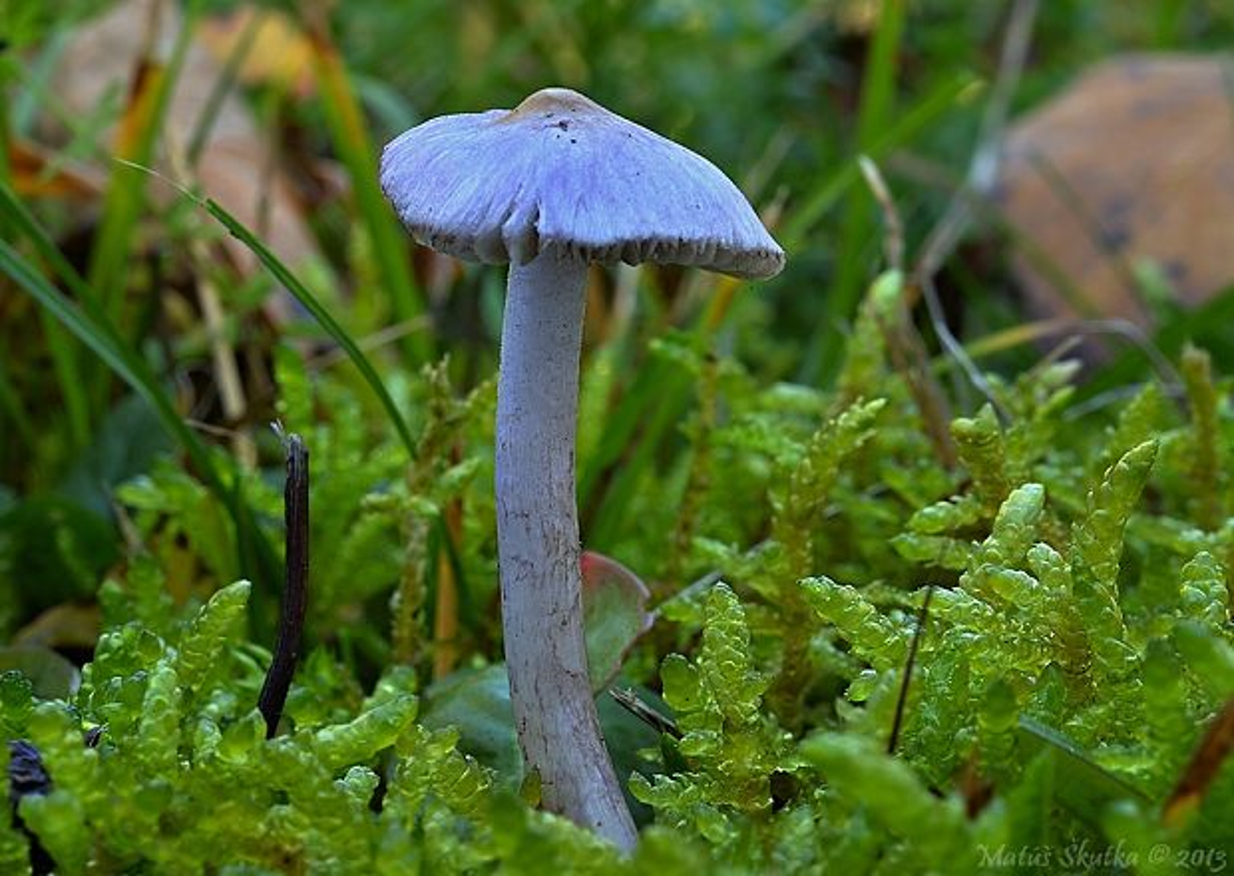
In person, which is bigger, the mushroom located at [548, 243] or the dark stick located at [289, 590]?

The mushroom.

How long is the blue mushroom cap located at [572, 192] at its longest point?

2 centimetres.

